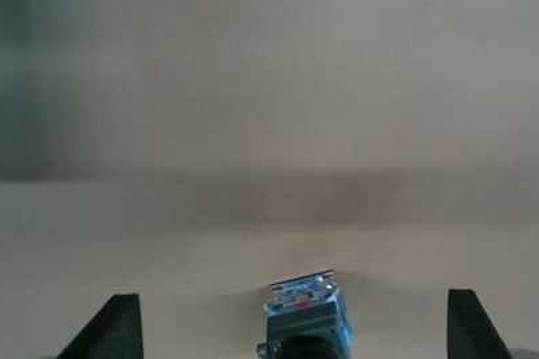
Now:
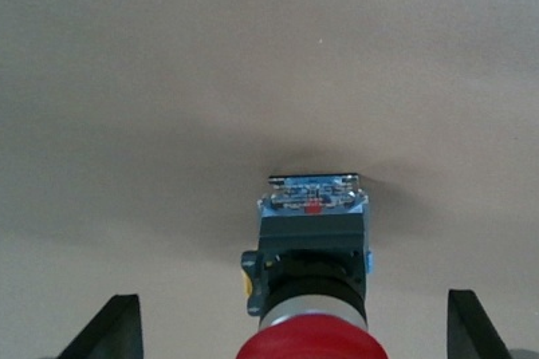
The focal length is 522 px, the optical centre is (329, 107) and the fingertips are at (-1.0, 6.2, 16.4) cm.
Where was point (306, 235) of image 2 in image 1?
[298, 325]
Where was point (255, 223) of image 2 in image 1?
[263, 322]
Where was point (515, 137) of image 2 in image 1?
[438, 222]
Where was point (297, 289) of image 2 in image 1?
out of view
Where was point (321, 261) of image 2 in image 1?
[309, 342]
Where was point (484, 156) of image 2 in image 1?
[420, 239]
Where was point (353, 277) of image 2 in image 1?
[333, 350]
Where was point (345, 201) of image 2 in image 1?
[324, 294]
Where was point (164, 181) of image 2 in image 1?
[195, 302]
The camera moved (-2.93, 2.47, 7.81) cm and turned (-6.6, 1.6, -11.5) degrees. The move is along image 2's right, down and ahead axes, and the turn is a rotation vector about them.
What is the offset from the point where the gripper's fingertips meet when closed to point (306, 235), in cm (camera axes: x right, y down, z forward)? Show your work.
In image 1: (298, 325)
Lens distortion: small
With the camera's turn undone = (298, 325) rotated by (6.6, -1.6, 11.5) degrees = (249, 247)
Parallax in x = 249 − 306 = -57 px
Pixels from centre = 249 − 329 = -80 px
Depth = (focal length × move right − pixels from centre × move ahead) ÷ parallax = (522 × (-2.93) − (-80) × 7.81) ÷ (-57) = (-1529.46 − (-624.8)) ÷ (-57) = -904.66 ÷ (-57) = 15.9 cm
Right of the camera = (x − centre x) × depth ÷ focal length = (306 − 329) × 15.9 ÷ 522 = -0.7 cm
Down from the camera = (y − centre y) × depth ÷ focal length = (235 − 107) × 15.9 ÷ 522 = 3.9 cm
From the fingertips = (right, down, depth) − fingertips = (-0.7, 3.9, 15.9) − (-1.0, 6.2, 16.4) = (0.3, -2.3, -0.5) cm
Would closing now pinch that exact spot? no
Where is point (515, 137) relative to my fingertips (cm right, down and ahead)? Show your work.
In image 1: (438, 222)
Lens distortion: small
With the camera's turn undone = (438, 222) rotated by (6.6, -1.6, 11.5) degrees = (402, 178)
Parallax in x = 402 − 515 = -113 px
Pixels from centre = 402 − 329 = 73 px
Depth = (focal length × move right − pixels from centre × move ahead) ÷ parallax = (522 × (-2.93) − 73 × 7.81) ÷ (-113) = (-1529.46 − 570.13) ÷ (-113) = -2099.59 ÷ (-113) = 18.6 cm
Right of the camera = (x − centre x) × depth ÷ focal length = (515 − 329) × 18.6 ÷ 522 = 6.6 cm
Down from the camera = (y − centre y) × depth ÷ focal length = (137 − 107) × 18.6 ÷ 522 = 1.1 cm
From the fingertips = (right, down, depth) − fingertips = (6.6, 1.1, 18.6) − (-1.0, 6.2, 16.4) = (7.6, -5.1, 2.2) cm
Would closing now pinch that exact spot? no
